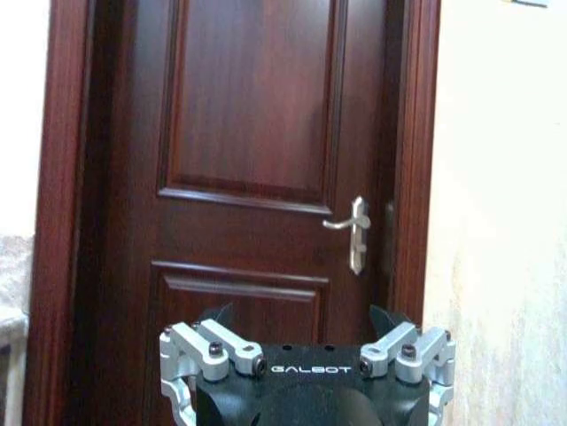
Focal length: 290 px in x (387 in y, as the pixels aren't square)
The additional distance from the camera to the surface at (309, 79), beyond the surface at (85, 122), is 5.3 inches.
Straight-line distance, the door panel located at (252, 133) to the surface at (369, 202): 12.9 inches.
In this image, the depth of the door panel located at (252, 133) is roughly 28.7 inches.
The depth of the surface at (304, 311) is 29.0 inches.
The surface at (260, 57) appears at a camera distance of 28.9 inches.
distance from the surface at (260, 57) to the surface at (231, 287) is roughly 17.4 inches
